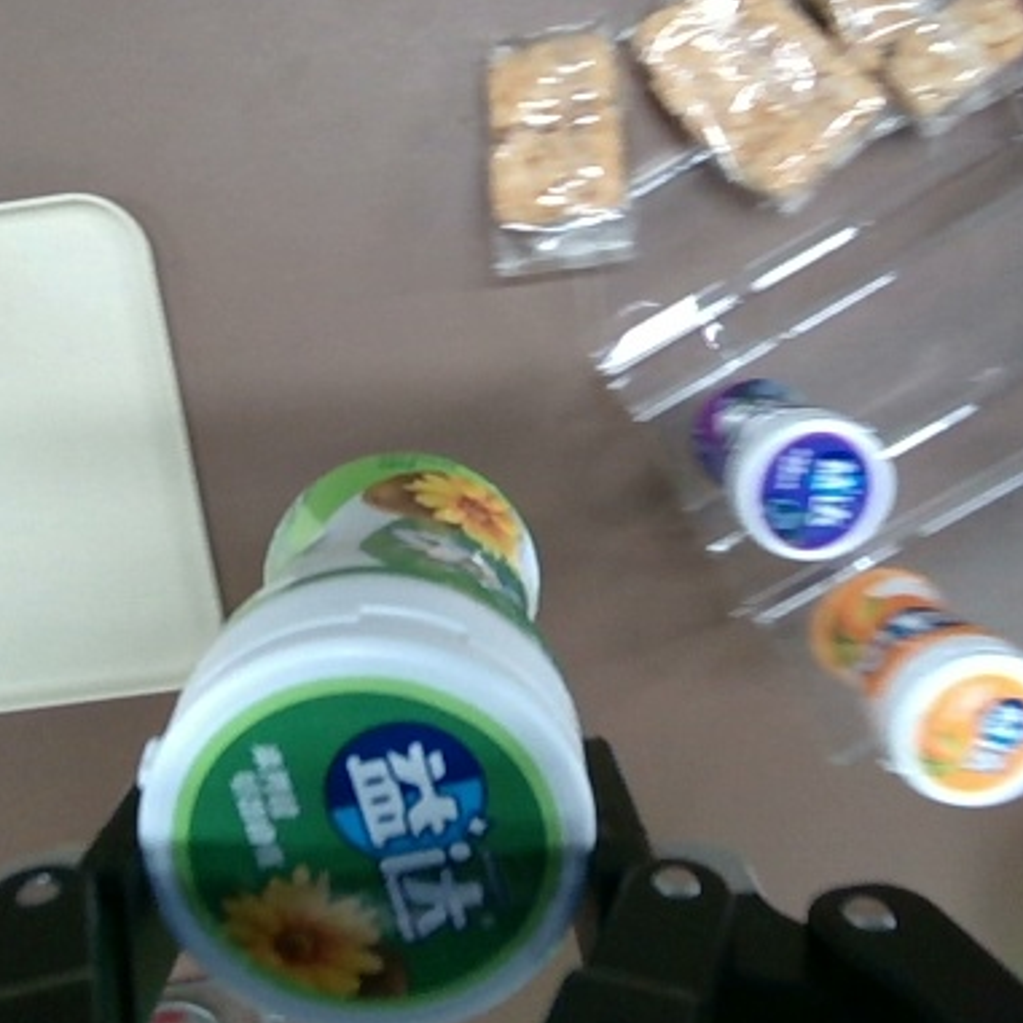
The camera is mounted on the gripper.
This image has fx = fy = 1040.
Along the viewing direction, how far away is the green label at pixel (371, 852), in mm? Answer: Approx. 119 mm.
I'd like to know the width of the green label at pixel (371, 852). Report lengths in mm. Answer: Approx. 44 mm.
